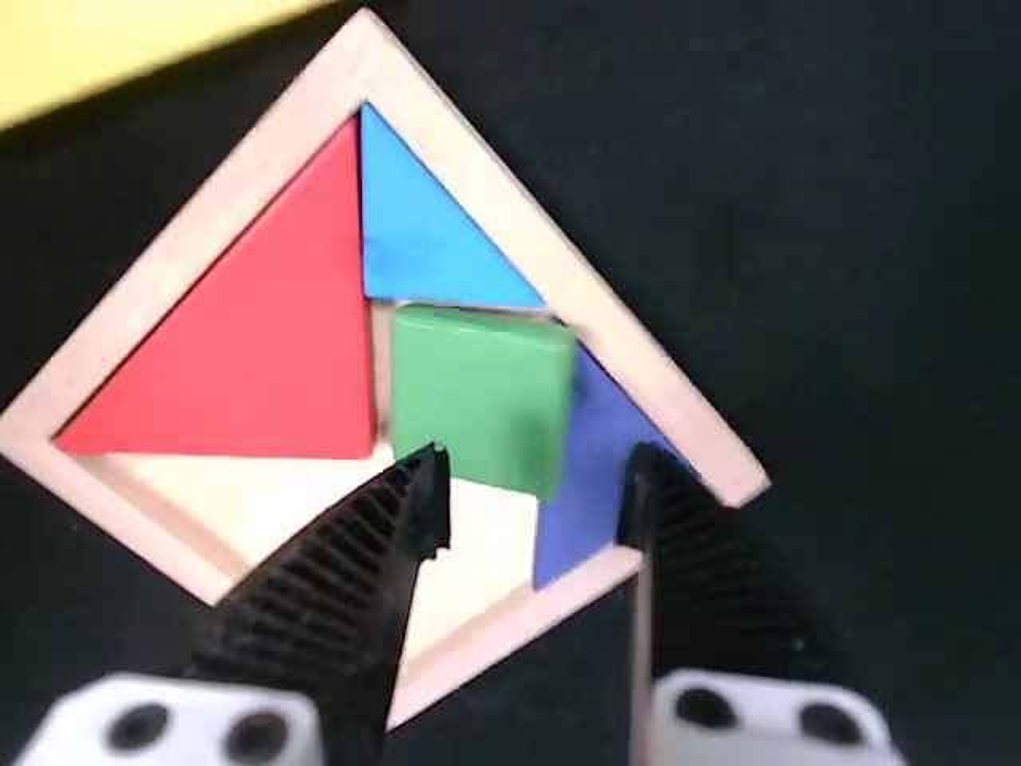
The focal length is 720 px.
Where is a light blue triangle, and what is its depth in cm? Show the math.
Position in the image: (426, 251)
Endpoints: (364, 285), (456, 203)
Size in pixels = √((456 - 364)² + (285 - 203)²) = 123 px
Physical size ≈ 2.4 cm
Depth = focal length · physical size / size in pixels = 720 · 2.4 / 123 = 14.0 cm
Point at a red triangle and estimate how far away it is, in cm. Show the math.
Position in the image: (252, 371)
Endpoints: (201, 280), (372, 436)
Size in pixels = √((372 - 201)² + (436 - 280)²) = 231 px
Physical size ≈ 4.7 cm
Depth = focal length · physical size / size in pixels = 720 · 4.7 / 231 = 14.6 cm
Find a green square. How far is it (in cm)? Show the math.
Position in the image: (480, 379)
Endpoints: (392, 387), (569, 412)
Size in pixels = √((569 - 392)² + (412 - 387)²) = 179 px
Physical size ≈ 3.6 cm
Depth = focal length · physical size / size in pixels = 720 · 3.6 / 179 = 14.5 cm
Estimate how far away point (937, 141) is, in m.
0.14
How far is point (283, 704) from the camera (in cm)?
7.4
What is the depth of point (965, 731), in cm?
21.0
